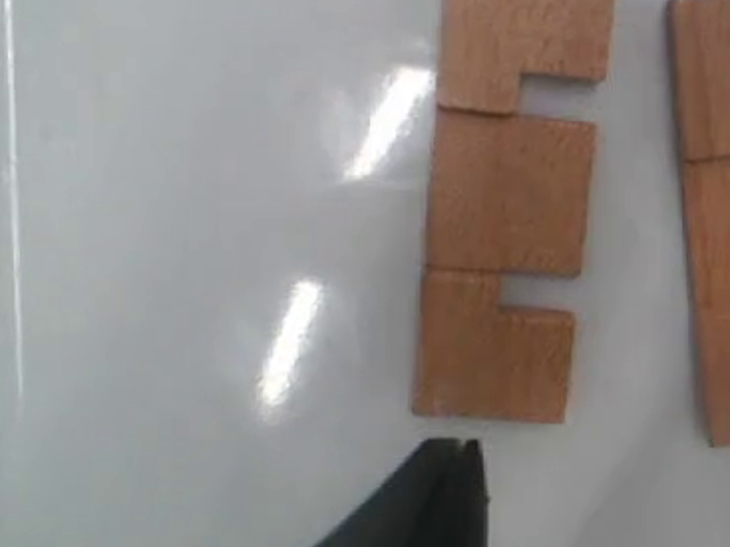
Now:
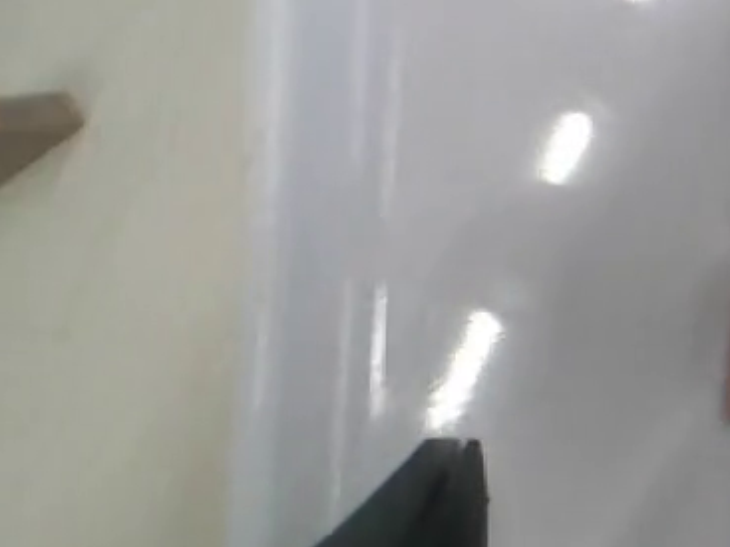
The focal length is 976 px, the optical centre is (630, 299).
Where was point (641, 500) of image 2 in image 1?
[333, 493]
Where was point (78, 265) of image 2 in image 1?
out of view
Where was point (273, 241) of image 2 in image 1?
out of view
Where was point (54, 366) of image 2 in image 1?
out of view
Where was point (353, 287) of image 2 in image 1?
out of view
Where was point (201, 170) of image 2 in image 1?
out of view
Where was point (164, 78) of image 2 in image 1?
out of view
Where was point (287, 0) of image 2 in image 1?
out of view
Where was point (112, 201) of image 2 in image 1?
out of view
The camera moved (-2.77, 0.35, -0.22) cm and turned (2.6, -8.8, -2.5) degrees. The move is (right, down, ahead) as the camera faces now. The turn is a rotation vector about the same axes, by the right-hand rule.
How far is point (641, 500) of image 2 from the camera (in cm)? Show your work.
Same point in image 1: (333, 493)
Lens distortion: small
Corrected for the turn = (333, 493) rotated by (-2.6, 8.8, 2.5) degrees = (480, 522)
Disparity in x = 480 - 641 = -161 px
Pixels from centre = 480 - 630 = -150 px
Depth = (focal length * move right - pixels from centre * move ahead) / disparity = (976 * (-2.77) - (-150) * (-0.22)) / (-161) = (-2703.52 - 33) / (-161) = -2736.52 / (-161) = 17.0 cm
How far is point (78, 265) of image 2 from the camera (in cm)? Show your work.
Same point in image 1: out of view, so can't triangulate
Depth ~ 16.3 cm
